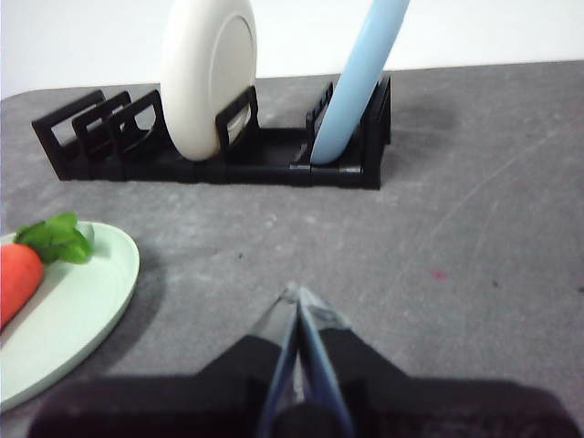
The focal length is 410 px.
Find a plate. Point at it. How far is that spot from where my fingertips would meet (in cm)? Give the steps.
Where the fingertips would meet: at (299, 297), depth ~ 13.4 cm
Plate: at (359, 78), depth ~ 32.1 cm
Ahead = object depth - fingertip depth = 32.1 - 13.4 = 18.7 cm
Right of the fingertips ~ 4.7 cm
Down from the fingertips ~ -13.5 cm
Total distance = sqrt(ahead**2 + right**2 + down**2) = sqrt(18.7**2 + 4.7**2 + (-13.5)**2) = 23.5 cm
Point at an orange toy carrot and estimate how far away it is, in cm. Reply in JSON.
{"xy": [53, 239], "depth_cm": 35.0}
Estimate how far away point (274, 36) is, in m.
0.74
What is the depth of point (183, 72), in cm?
36.1
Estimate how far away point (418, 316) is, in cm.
27.1
